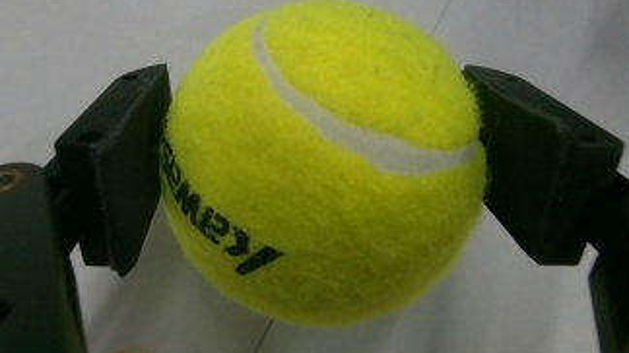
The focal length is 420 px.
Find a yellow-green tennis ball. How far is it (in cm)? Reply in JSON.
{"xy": [323, 154], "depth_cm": 6.7}
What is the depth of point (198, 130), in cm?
7.5
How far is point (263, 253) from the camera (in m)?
0.070
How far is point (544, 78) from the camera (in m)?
0.162
